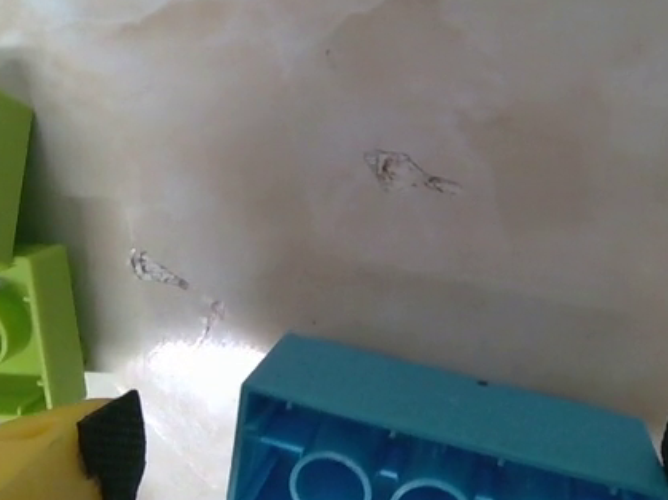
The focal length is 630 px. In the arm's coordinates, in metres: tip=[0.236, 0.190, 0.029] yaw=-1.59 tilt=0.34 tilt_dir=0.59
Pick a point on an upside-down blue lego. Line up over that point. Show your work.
Upside-down blue lego: at (445, 465)
Where the gripper would land: (406, 416)
Offset right in the image ≈ 0.006 m
Offset up in the image ≈ -0.006 m
Image right, in the arm's axes = (cos(yaw), sin(yaw)) = (cos(-1.59), sin(-1.59)) = (-0.019, -1.000)
Image up, in the arm's axes = (-sin(yaw), cos(yaw)) = (1.000, -0.019)
Move = offset right × image right + offset up × image up = 0.006 × (-0.019, -1.000) + (-0.006) × (1.000, -0.019) = (-0.006, -0.006) m
Goal = tip + move = (0.236, 0.190) + (-0.006, -0.006) = (0.230, 0.184) m
Distance to move = √((-0.006)² + (-0.006)²) = 0.008 m
Already lined up (within 0.02 m)? 0.008 < 0.02, so yes
